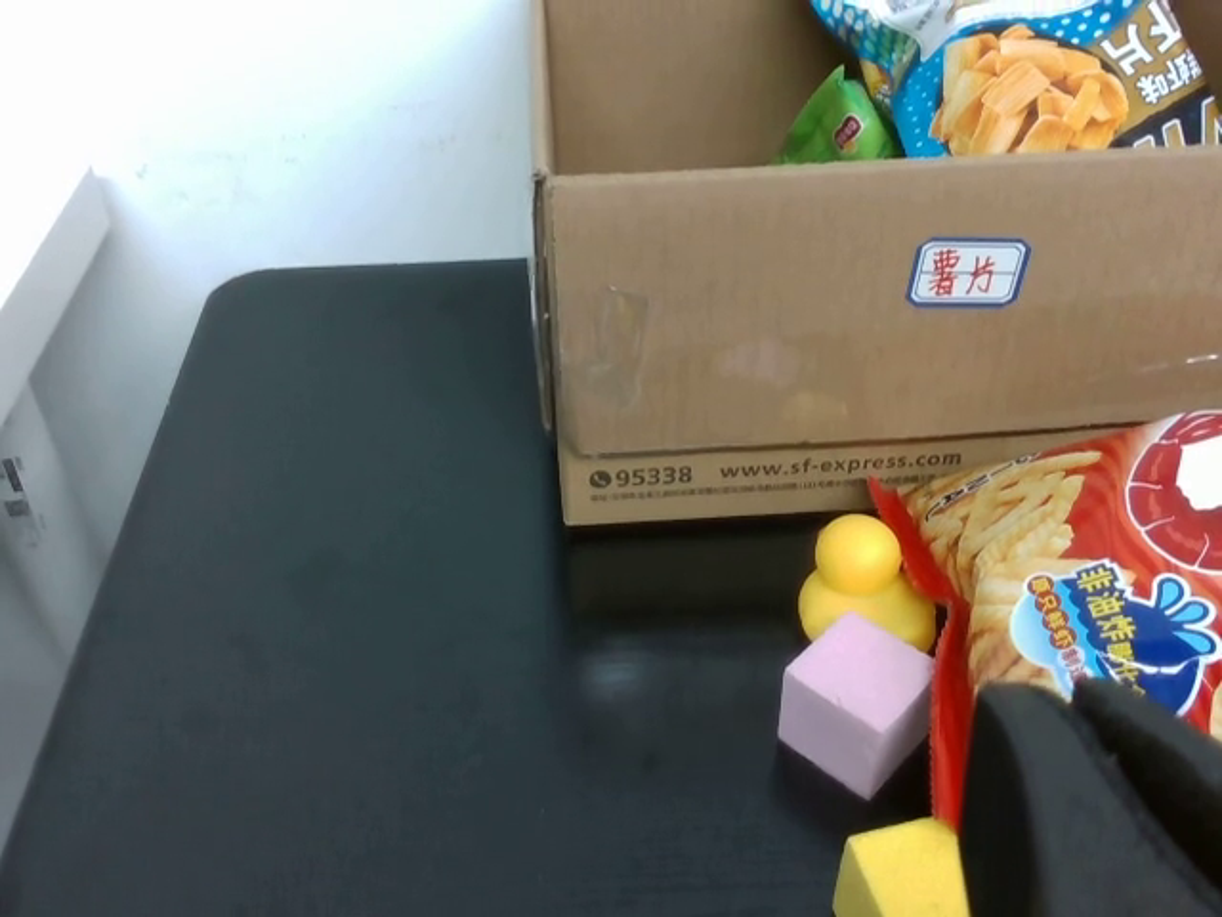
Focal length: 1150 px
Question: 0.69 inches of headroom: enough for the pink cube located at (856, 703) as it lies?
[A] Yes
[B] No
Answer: B

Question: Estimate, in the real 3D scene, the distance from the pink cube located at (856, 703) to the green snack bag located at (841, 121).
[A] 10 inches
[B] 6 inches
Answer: A

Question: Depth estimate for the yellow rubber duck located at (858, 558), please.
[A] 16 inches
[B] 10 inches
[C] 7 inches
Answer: A

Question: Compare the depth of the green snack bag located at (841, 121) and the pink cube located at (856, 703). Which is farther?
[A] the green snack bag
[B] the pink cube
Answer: A

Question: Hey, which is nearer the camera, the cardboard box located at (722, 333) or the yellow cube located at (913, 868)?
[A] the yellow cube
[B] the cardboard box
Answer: A

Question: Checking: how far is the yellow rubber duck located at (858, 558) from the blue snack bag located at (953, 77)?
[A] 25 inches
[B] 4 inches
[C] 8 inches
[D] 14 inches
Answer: C

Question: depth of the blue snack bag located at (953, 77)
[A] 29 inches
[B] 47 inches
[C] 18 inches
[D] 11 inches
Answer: C

